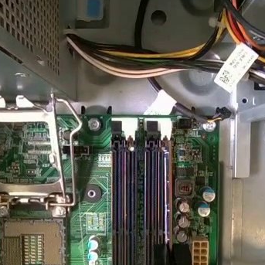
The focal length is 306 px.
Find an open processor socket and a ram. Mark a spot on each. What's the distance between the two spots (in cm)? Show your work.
Open processor socket: at (31, 247), depth ≈ 19.3 cm
Ram: at (166, 197), depth ≈ 18.4 cm
Offset across the image ≈ 9.1 cm
Depth offset = 19.3 - 18.4 = 0.9 cm
Distance = sqrt(offset across the image^2 + depth offset^2) = sqrt(9.1^2 + 0.9^2) = 9.1 cm
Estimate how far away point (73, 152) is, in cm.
17.6
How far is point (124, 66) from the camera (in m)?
0.185
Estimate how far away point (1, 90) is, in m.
0.156
